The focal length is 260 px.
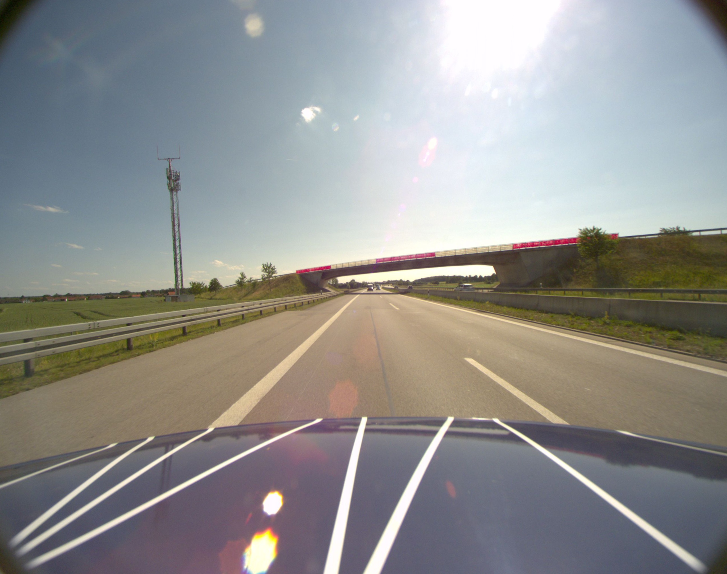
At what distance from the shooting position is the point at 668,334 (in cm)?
663

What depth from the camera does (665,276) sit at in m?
29.8

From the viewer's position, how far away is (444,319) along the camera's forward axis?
12.1 m

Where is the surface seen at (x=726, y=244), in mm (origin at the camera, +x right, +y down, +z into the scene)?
(45646, -5699, 32206)

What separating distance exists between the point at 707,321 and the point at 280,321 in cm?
1410

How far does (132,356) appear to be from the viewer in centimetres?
658

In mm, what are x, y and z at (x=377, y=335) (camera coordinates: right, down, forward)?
(405, 1521, 8492)

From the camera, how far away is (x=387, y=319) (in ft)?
40.9

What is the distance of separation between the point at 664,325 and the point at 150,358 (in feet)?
44.6

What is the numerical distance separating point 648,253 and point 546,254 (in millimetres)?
11472

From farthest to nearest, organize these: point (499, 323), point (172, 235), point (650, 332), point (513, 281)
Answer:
point (172, 235) > point (513, 281) > point (499, 323) > point (650, 332)

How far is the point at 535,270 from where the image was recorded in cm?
4349

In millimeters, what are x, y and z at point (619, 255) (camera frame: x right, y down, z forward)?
(34977, -4732, 35072)

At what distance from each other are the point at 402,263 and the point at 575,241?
97.3 feet

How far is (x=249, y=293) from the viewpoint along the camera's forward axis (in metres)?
78.8

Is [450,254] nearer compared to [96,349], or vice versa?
[96,349]

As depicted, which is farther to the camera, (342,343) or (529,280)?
(529,280)

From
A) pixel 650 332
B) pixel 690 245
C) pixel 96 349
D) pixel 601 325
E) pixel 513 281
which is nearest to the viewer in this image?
pixel 96 349

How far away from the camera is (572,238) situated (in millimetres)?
40877

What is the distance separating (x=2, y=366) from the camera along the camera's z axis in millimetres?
4278

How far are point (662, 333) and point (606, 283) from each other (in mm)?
33768

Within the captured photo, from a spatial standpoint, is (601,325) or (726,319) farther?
(601,325)

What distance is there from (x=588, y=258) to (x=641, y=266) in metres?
5.64
